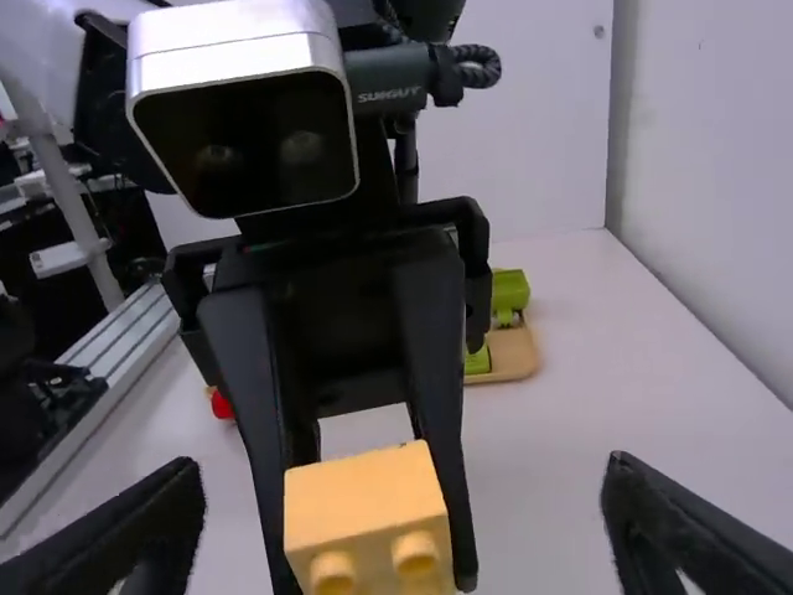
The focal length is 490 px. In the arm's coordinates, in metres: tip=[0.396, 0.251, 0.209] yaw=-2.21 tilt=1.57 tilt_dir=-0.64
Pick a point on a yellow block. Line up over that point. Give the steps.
Yellow block: at (368, 513)
Where the gripper would land: (403, 493)
Gap right in the picture ≈ -0.007 m
Gap up in the picture ≈ -0.004 m
Picture right, in the arm's axes = (cos(yaw), sin(yaw)) = (cos(-2.21), sin(-2.21)) = (-0.597, -0.803)
Picture up, in the arm's axes = (-sin(yaw), cos(yaw)) = (0.803, -0.597)
Move = gap right * picture right + gap up * picture up = -0.007 * (-0.597, -0.803) + (-0.004) * (0.803, -0.597) = (0.001, 0.008) m
Goal = tip + move = (0.396, 0.251) + (0.001, 0.008) = (0.397, 0.259) m
Distance to move = sqrt(0.001^2 + 0.008^2) = 0.008 m
Lined up before the move (within 0.02 m)? 0.008 < 0.02, so yes
